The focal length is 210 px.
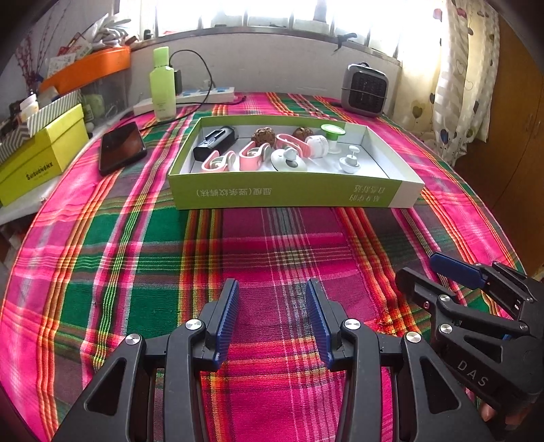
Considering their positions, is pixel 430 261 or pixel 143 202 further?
pixel 143 202

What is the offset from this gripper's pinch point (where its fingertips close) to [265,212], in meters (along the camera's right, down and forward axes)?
(-0.005, -0.050, 0.045)

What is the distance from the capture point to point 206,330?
76 millimetres

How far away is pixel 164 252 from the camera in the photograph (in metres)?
0.142

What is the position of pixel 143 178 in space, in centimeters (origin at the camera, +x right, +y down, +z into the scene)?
(-14.7, -6.1, 20.2)

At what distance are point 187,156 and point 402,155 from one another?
33.9 centimetres

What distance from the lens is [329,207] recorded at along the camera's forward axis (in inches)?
7.32

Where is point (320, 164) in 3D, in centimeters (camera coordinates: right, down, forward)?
(5.8, -7.9, 23.4)

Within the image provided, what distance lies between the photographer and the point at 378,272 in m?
0.143

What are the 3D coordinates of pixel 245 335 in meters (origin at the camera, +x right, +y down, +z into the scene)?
(-0.015, 0.060, 0.110)

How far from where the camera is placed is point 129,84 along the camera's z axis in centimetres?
43.0

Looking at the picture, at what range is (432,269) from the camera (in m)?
0.145

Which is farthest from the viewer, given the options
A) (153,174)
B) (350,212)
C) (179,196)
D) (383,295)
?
(153,174)

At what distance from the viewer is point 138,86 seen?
45.0cm

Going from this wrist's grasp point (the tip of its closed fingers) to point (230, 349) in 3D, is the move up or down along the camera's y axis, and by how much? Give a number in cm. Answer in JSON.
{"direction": "down", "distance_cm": 3.2}

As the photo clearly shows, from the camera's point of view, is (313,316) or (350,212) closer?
(313,316)

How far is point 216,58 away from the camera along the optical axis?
0.461 metres

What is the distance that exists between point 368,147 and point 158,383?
13.75 inches

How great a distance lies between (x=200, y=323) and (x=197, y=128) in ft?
0.753

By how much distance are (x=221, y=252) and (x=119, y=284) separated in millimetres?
83

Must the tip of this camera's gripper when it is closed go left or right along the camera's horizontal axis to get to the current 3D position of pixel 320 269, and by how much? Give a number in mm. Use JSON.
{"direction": "right", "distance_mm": 34}

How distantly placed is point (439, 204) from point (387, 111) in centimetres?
66.4

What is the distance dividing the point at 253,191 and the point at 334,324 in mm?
115

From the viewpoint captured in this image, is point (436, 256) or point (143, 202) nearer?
point (436, 256)

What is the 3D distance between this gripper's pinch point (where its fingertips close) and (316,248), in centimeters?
4.7

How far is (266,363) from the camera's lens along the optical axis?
0.326 ft

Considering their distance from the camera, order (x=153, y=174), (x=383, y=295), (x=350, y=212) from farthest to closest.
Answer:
(x=153, y=174), (x=350, y=212), (x=383, y=295)
